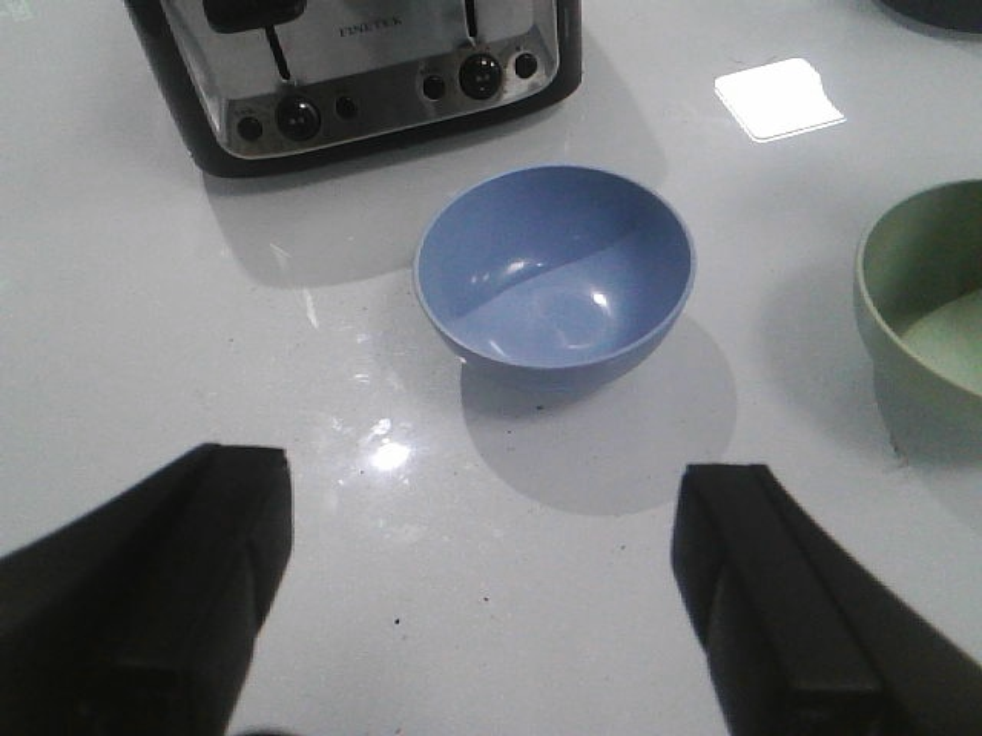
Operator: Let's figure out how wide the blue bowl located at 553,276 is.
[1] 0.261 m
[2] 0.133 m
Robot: 2
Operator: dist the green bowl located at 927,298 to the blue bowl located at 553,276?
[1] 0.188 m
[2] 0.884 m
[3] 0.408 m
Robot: 1
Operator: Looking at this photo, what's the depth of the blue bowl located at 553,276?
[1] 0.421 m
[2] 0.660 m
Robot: 1
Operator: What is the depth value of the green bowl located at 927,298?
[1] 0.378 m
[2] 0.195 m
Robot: 1
